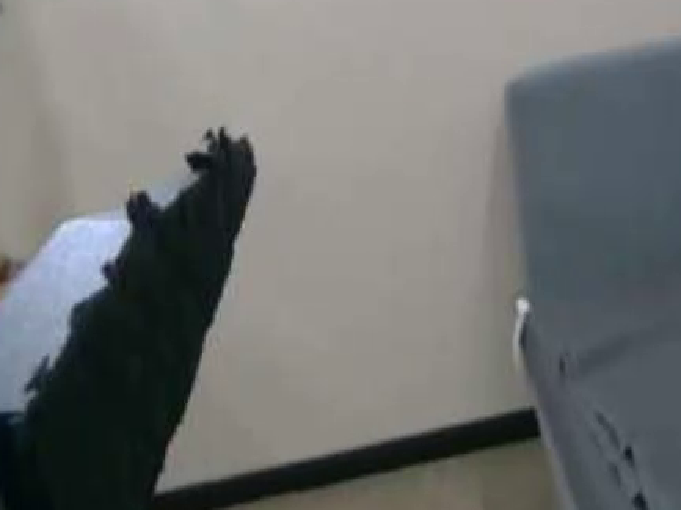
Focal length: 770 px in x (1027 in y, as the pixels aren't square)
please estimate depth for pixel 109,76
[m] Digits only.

1.62

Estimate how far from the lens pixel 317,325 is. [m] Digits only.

1.63

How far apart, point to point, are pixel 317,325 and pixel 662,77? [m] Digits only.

0.79

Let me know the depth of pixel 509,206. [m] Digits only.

1.55

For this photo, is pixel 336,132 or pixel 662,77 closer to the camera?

pixel 662,77

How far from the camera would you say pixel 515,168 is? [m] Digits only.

1.44

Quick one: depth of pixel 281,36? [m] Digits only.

1.57

